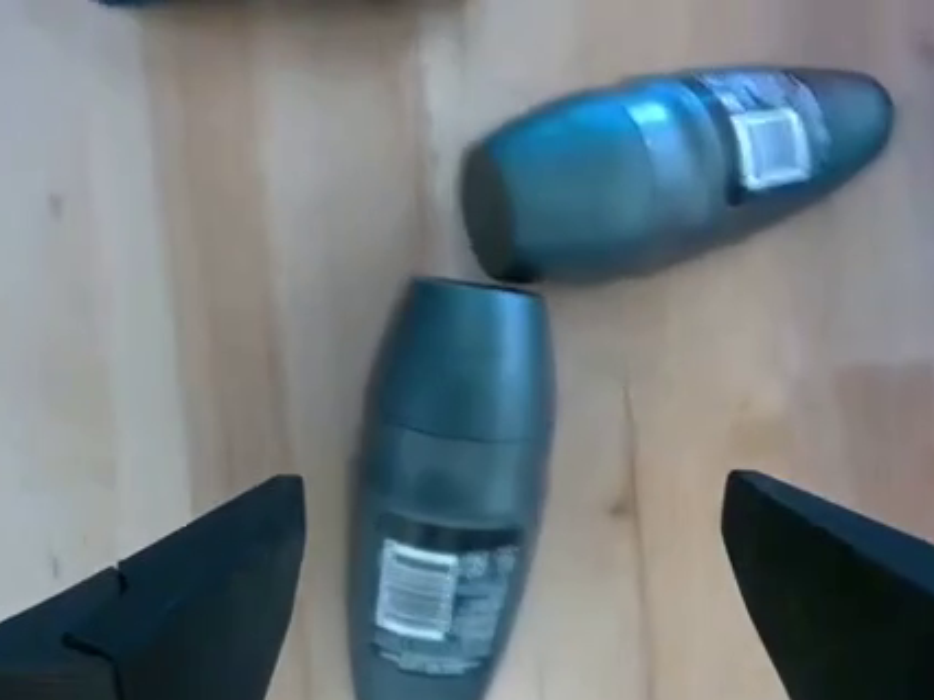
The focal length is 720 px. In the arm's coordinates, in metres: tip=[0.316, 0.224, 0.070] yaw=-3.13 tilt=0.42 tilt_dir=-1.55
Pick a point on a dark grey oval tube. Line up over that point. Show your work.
Dark grey oval tube: at (459, 407)
Spot straight below the gripper: (515, 492)
Offset right in the picture ≈ -0.012 m
Offset up in the picture ≈ 0.018 m
Picture right, in the arm's axes = (cos(yaw), sin(yaw)) = (cos(-3.13), sin(-3.13)) = (-1.000, -0.012)
Picture up, in the arm's axes = (-sin(yaw), cos(yaw)) = (0.012, -1.000)
Move = offset right × picture right + offset up × picture up = -0.012 × (-1.000, -0.012) + 0.018 × (0.012, -1.000) = (0.012, -0.018) m
Target = tip + move = (0.316, 0.224) + (0.012, -0.018) = (0.328, 0.206) m
Length of the move = √(0.012² + (-0.018)²) = 0.022 m
Lined up already (within 0.02 m)? 0.022 ≥ 0.02, so no
